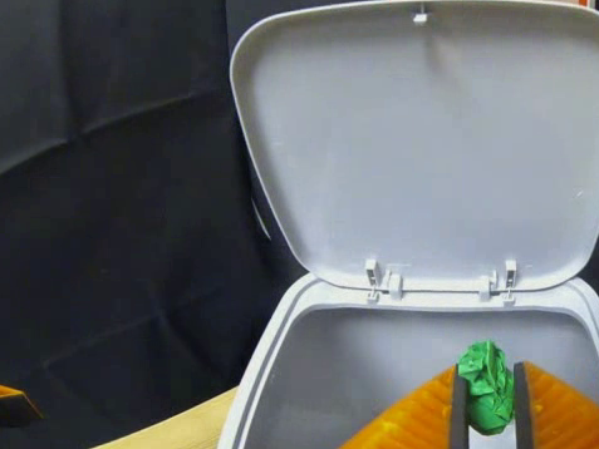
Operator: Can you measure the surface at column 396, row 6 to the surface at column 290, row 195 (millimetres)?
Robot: 140 millimetres.
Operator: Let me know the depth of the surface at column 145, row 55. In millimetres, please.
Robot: 571 millimetres.
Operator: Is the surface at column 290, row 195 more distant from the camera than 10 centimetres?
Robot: Yes.
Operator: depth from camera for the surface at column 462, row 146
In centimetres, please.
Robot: 19.9 centimetres.
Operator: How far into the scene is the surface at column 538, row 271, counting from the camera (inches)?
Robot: 9.2 inches.
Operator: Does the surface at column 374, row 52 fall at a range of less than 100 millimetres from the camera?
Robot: No.
